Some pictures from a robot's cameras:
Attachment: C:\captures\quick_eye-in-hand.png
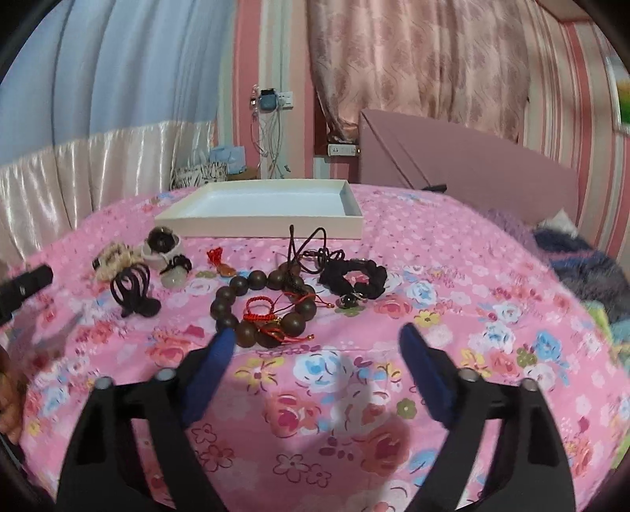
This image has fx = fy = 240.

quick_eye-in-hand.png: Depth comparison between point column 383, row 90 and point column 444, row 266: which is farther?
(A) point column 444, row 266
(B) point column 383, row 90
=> (B) point column 383, row 90
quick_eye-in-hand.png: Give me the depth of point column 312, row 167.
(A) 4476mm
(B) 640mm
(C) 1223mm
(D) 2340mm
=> (C) 1223mm
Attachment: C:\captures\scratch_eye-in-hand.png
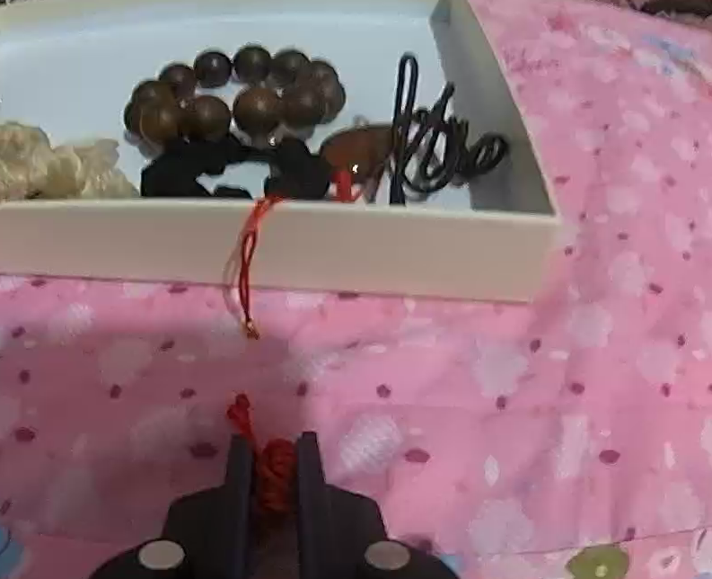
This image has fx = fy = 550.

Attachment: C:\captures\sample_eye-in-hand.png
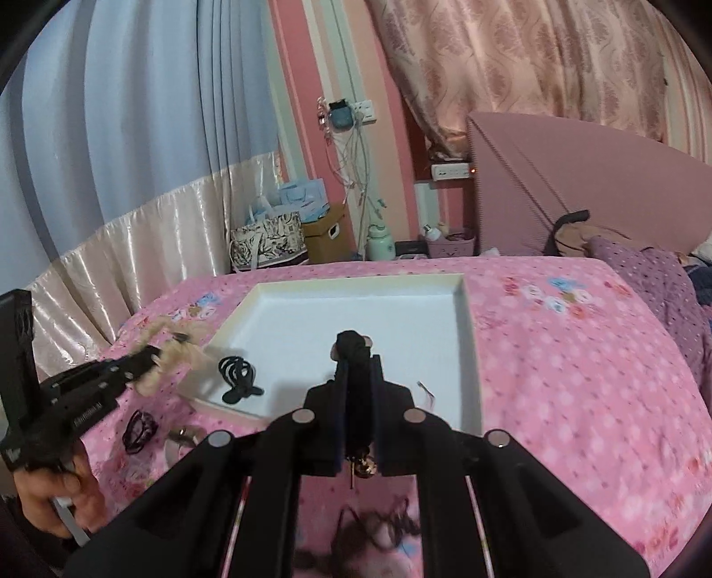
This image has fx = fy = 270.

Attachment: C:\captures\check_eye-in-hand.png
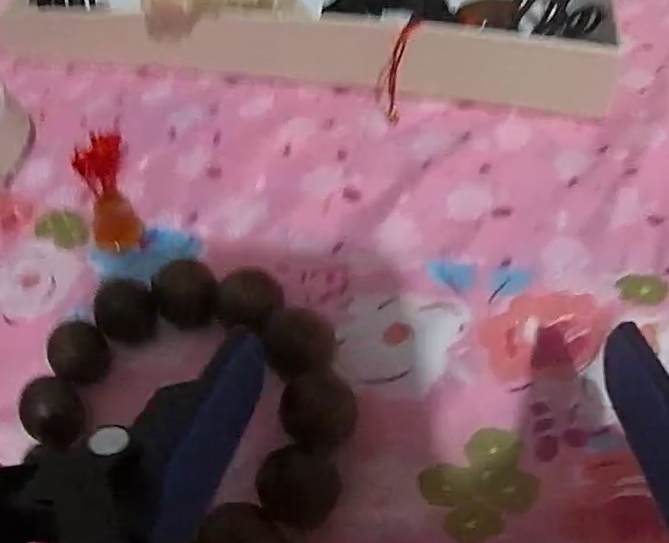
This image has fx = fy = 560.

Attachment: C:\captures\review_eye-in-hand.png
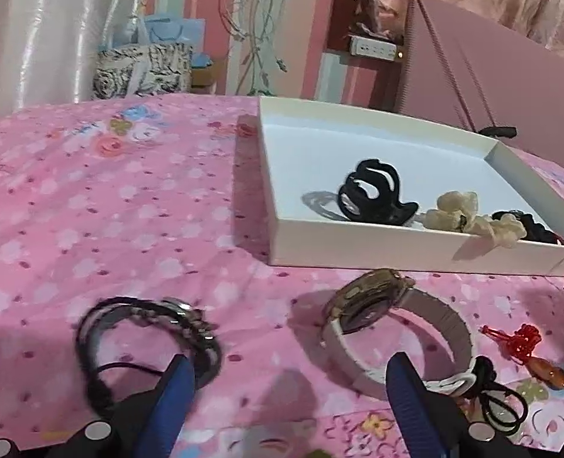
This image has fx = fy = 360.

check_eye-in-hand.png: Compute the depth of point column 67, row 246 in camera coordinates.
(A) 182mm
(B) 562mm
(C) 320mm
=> (A) 182mm
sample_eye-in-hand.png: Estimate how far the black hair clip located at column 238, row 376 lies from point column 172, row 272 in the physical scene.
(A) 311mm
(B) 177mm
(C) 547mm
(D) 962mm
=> (C) 547mm
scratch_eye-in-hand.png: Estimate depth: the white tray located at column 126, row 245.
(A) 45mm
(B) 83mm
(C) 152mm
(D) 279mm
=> (C) 152mm
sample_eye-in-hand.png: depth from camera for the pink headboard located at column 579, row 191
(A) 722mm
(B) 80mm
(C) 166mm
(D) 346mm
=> (A) 722mm
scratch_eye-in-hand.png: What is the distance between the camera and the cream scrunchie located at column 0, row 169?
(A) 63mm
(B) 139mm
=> (B) 139mm
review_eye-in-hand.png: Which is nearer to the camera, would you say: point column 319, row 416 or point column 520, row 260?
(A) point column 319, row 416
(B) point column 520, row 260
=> (A) point column 319, row 416
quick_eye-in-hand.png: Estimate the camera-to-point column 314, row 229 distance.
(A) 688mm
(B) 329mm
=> (B) 329mm
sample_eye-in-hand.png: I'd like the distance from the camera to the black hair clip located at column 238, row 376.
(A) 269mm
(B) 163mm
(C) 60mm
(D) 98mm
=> (A) 269mm
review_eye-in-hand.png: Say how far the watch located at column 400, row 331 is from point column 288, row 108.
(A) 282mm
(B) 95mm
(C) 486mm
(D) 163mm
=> (A) 282mm
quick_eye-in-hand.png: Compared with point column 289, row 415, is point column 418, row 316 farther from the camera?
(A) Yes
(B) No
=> (A) Yes
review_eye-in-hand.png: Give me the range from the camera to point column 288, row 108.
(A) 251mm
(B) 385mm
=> (B) 385mm
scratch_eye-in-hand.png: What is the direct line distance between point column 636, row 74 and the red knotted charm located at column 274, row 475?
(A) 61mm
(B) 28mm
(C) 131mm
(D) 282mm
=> (D) 282mm
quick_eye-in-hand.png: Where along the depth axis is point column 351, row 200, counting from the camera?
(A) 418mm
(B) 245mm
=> (A) 418mm
